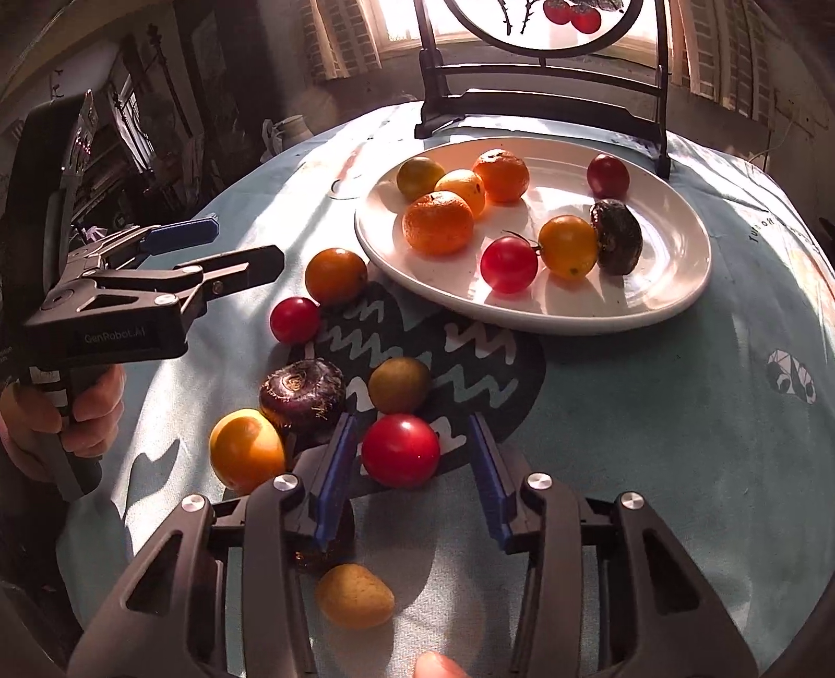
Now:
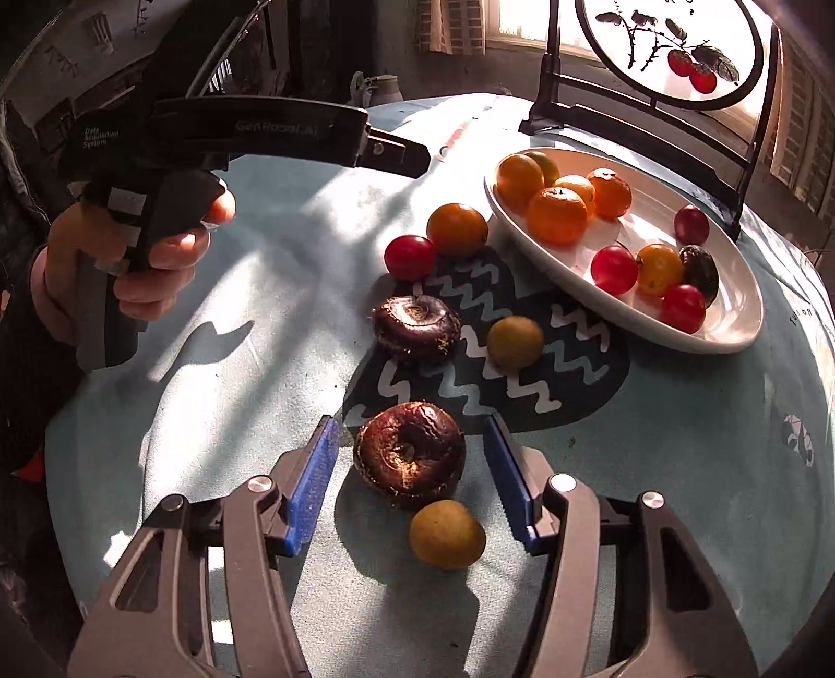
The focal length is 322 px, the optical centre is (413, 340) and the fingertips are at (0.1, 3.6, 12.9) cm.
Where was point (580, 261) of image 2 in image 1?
[473, 264]
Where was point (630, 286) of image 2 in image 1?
[532, 277]
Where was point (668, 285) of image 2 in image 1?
[578, 259]
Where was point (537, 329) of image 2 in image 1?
[411, 368]
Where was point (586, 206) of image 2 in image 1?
[468, 202]
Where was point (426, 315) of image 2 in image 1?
[304, 383]
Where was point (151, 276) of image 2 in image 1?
[87, 426]
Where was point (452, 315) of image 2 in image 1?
[331, 375]
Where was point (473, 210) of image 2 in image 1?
[344, 252]
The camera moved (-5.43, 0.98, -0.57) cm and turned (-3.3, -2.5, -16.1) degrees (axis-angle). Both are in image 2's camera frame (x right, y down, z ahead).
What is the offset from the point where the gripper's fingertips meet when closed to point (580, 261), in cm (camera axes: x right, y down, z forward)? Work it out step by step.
Match in image 1: (473, 264)
Lens distortion: too large to triangulate
Estimated depth ≈ 19.3 cm
Right of the camera ≈ 11.3 cm
Down from the camera ≈ -5.4 cm
Offset = (right, down, depth) − fingertips = (11.3, -5.4, 19.3) − (0.1, 3.6, 12.9) = (11.2, -9.0, 6.4) cm
Between the fingers? no
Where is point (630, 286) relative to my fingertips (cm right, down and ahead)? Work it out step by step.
Match in image 1: (532, 277)
Lens distortion: too large to triangulate
Estimated depth ≈ 15.8 cm
Right of the camera ≈ 12.9 cm
Down from the camera ≈ -3.2 cm
Offset = (right, down, depth) − fingertips = (12.9, -3.2, 15.8) − (0.1, 3.6, 12.9) = (12.8, -6.8, 2.9) cm
Between the fingers? no
